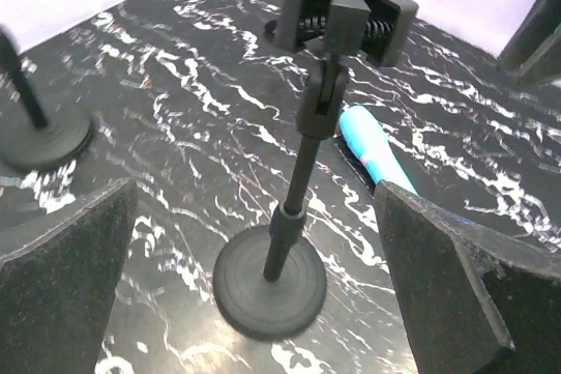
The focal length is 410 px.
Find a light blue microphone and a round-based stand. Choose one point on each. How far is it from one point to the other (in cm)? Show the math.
Light blue microphone: pixel (365, 137), depth: about 46.7 cm
Round-based stand: pixel (266, 310), depth: about 37.2 cm
Offset in the image plane: about 19.7 cm
Depth offset = 46.7 - 37.2 = 9.5 cm
Distance = sqrt(offset in the image plane^2 + depth offset^2) = sqrt(19.7^2 + 9.5^2) = 21.9 cm
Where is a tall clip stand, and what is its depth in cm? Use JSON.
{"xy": [38, 142], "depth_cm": 45.2}
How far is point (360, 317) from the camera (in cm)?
38.0
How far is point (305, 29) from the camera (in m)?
0.15
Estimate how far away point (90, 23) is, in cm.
61.1
